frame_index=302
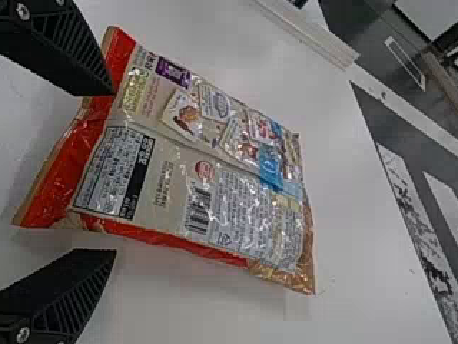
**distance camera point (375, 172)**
0.500 meters

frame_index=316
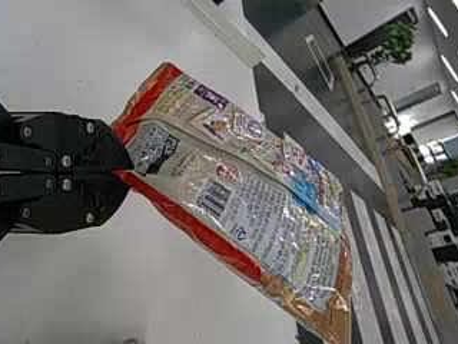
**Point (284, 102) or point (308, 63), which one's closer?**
Point (284, 102)

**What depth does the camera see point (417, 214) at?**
5.961 meters

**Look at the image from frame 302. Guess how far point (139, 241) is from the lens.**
0.215 meters

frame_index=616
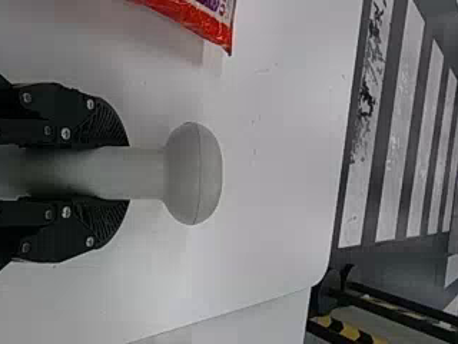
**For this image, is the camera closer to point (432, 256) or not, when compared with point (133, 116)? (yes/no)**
No

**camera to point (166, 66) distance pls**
0.257 meters

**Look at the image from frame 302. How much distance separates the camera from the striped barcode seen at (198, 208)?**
0.203 meters

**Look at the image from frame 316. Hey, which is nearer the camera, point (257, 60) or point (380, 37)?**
Point (257, 60)

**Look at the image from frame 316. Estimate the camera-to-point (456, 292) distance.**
7.788 meters

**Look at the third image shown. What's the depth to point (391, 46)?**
2.608 meters

